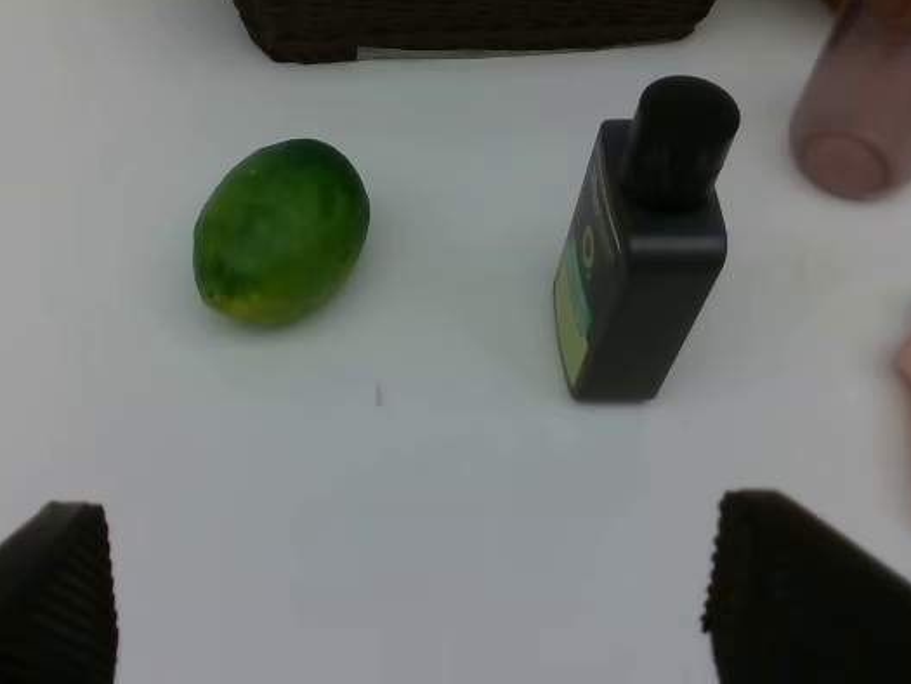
(1) how far left or right do the fingers have to go to be in line with the mauve cup
(in mm)
Solution: right: 209 mm
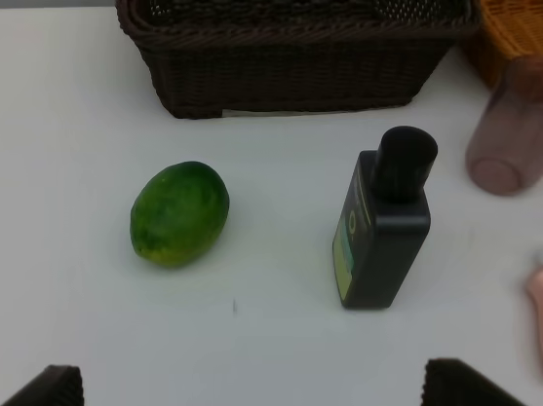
(2) how far left or right do the fingers have to go to be in line with the mauve cup
(in mm)
Solution: right: 209 mm
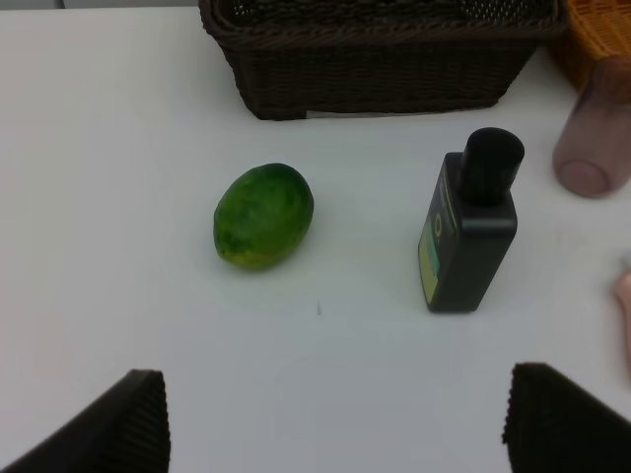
(3) how far left or right do the fingers have to go to be in line with the mauve cup
(in mm)
Solution: right: 209 mm
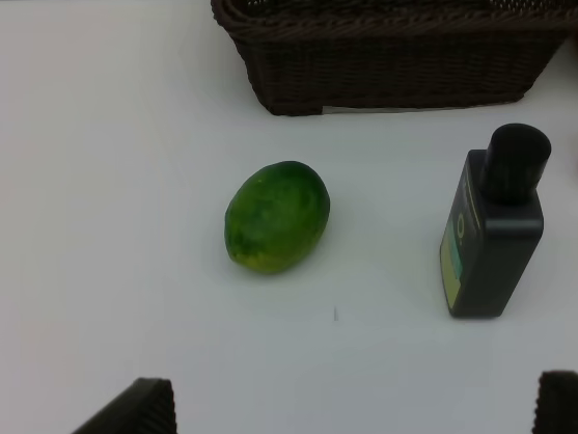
(4) how far left or right do the fingers have to go to be in line with the green round fruit
(in mm)
Solution: left: 39 mm
